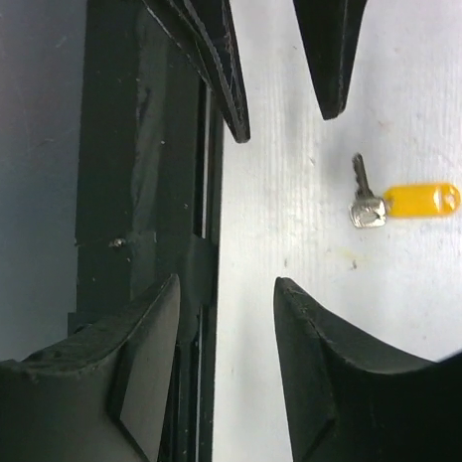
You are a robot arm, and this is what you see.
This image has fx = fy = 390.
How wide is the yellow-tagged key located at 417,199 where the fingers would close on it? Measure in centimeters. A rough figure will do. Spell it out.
Two centimetres.
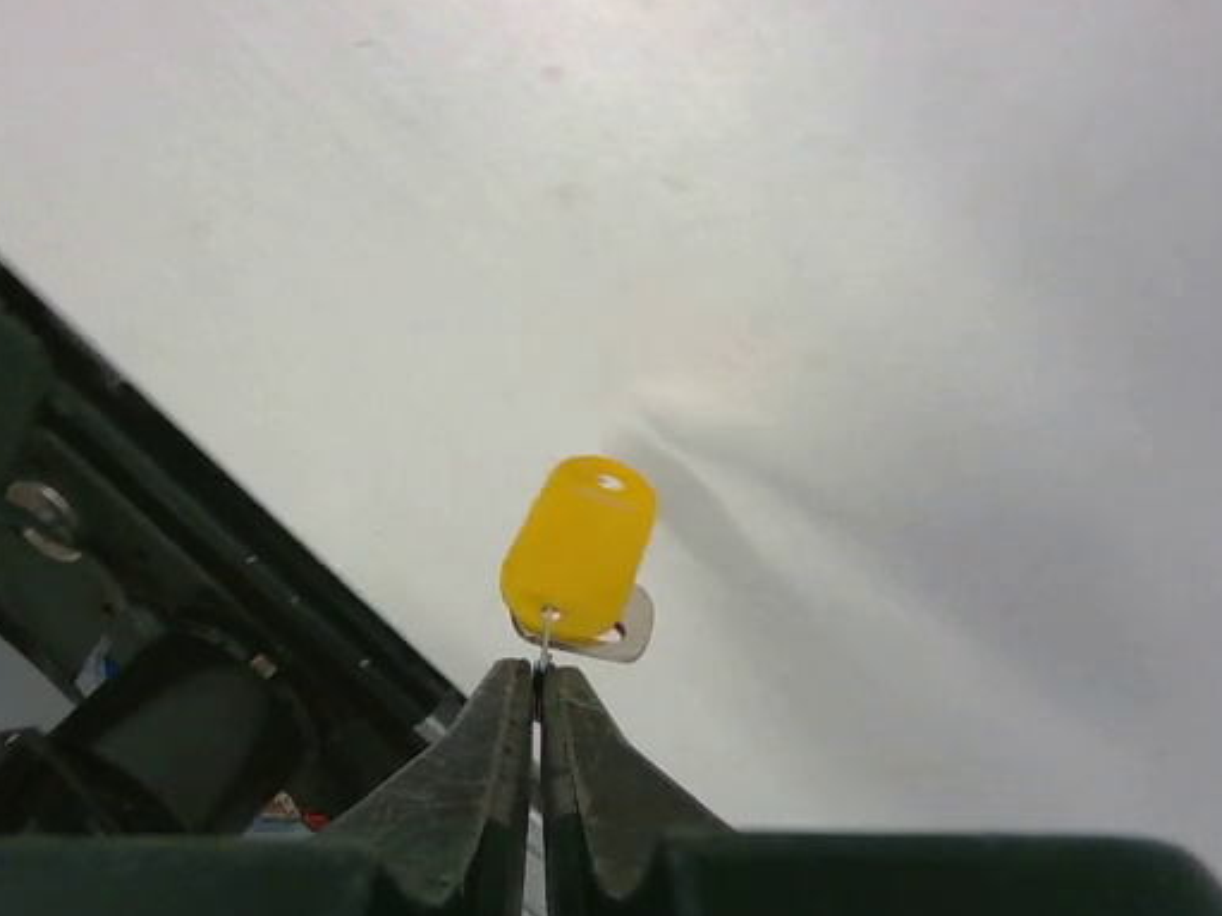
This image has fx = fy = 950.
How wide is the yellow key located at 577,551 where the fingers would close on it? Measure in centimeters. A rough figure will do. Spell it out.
Two centimetres.
